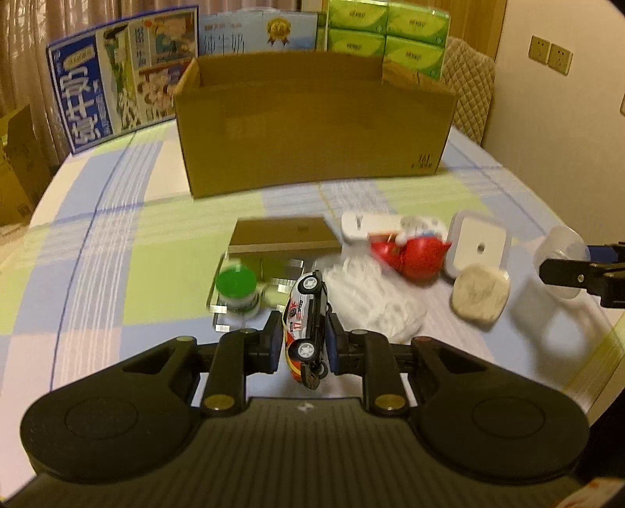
Find the depth of the open cardboard box at <312, 129>. (in inches) A rough figure will do. Answer in JSON. Answer: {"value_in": 11}
please estimate depth for the surface at <478, 155>
(in inches) A rough figure will do. Answer in JSON. Answer: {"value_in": 18}
Camera-to-toy car at <307, 312> range? (in inches) A rough figure will do. Answer in JSON. Answer: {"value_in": 5}
i need the depth for the checked desk at <116, 250>
(in inches) A rough figure will do. Answer in JSON. Answer: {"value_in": 10}
Is the distance from the camera to the surface at <198, 259> smaller than the distance from the camera to the surface at <107, 387>? Answer in JSON. Answer: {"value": false}
Estimate the extra distance from the camera to the surface at <459, 83> compared with the surface at <387, 20>. (in inches) A rough figure will do. Answer in JSON. Answer: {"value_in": 10}
Which one is farther, camera-wise: the surface at <159, 48> or the surface at <124, 238>? Answer in JSON. Answer: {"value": "surface at <159, 48>"}
